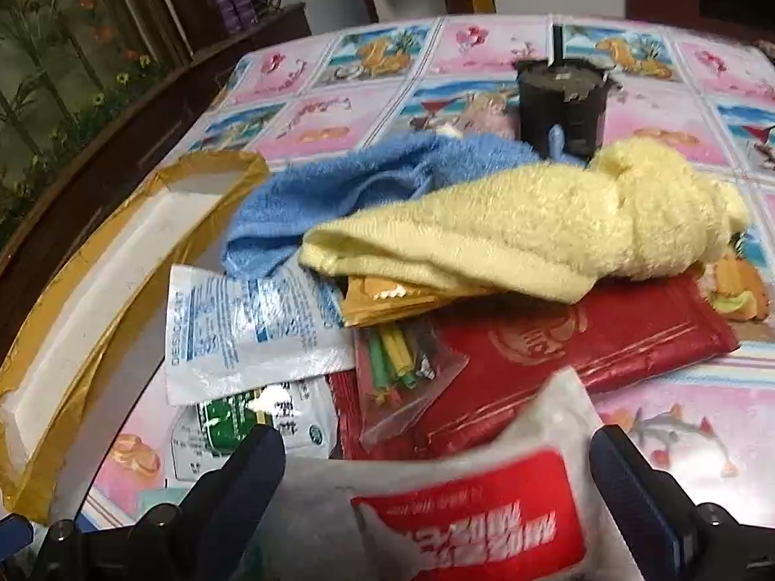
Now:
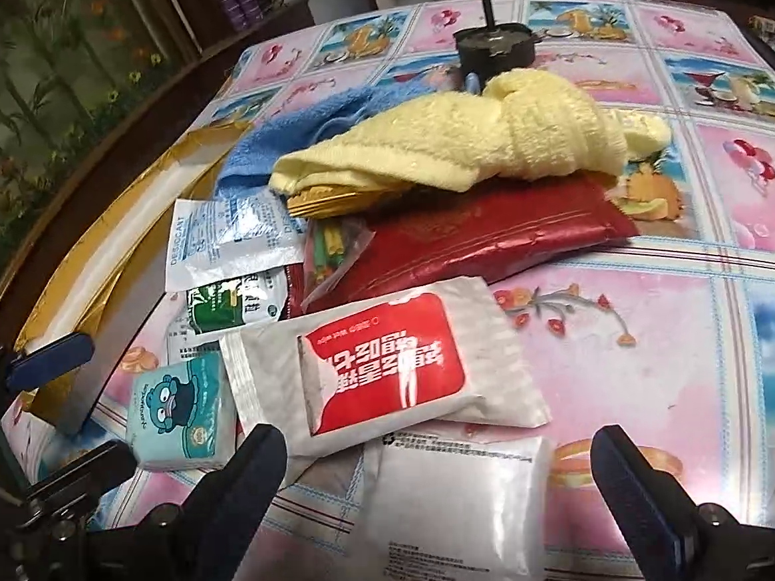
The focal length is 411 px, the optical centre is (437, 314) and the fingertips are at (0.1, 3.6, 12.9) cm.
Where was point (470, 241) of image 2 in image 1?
[580, 369]
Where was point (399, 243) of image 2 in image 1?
[492, 367]
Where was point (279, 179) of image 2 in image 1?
[313, 252]
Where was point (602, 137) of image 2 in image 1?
[716, 232]
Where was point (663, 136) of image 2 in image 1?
[745, 214]
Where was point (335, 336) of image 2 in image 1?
[420, 508]
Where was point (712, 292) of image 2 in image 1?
out of view
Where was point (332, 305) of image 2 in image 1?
[410, 455]
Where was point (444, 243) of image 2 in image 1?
[548, 369]
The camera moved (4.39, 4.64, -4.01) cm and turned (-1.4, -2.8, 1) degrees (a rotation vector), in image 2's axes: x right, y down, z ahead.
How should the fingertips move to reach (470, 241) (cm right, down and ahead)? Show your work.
Same point in image 1: (580, 369)
Lens distortion: small
Without the rotation = (580, 369) rotated by (1.4, 2.8, -1) degrees = (603, 357)
Shift in x = 603 - 470 = 133 px
Pixels from centre = 603 - 437 = 166 px
Depth = (focal length * move right - pixels from centre * move ahead) / shift = (411 * 4.39 - 166 * (-4.01)) / 133 = (1804.29 - (-665.66)) / 133 = 2469.95 / 133 = 18.6 cm
Right of the camera = (x - centre x) * depth / focal length = (470 - 437) * 18.6 / 411 = 1.5 cm
Down from the camera = (y - centre y) * depth / focal length = (241 - 314) * 18.6 / 411 = -3.3 cm
Offset = (right, down, depth) - fingertips = (1.5, -3.3, 18.6) - (0.1, 3.6, 12.9) = (1.4, -6.9, 5.7) cm
Between the fingers? no
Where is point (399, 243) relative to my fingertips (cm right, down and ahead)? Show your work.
Same point in image 1: (492, 367)
Lens distortion: small
Without the rotation = (492, 367) rotated by (1.4, 2.8, -1) degrees = (513, 356)
Shift in x = 513 - 399 = 114 px
Pixels from centre = 513 - 437 = 76 px
Depth = (focal length * move right - pixels from centre * move ahead) / shift = (411 * 4.39 - 76 * (-4.01)) / 114 = (1804.29 - (-304.76)) / 114 = 2109.05 / 114 = 18.5 cm
Right of the camera = (x - centre x) * depth / focal length = (399 - 437) * 18.5 / 411 = -1.7 cm
Down from the camera = (y - centre y) * depth / focal length = (243 - 314) * 18.5 / 411 = -3.2 cm
Offset = (right, down, depth) - fingertips = (-1.7, -3.2, 18.5) - (0.1, 3.6, 12.9) = (-1.8, -6.8, 5.6) cm
Between the fingers? no
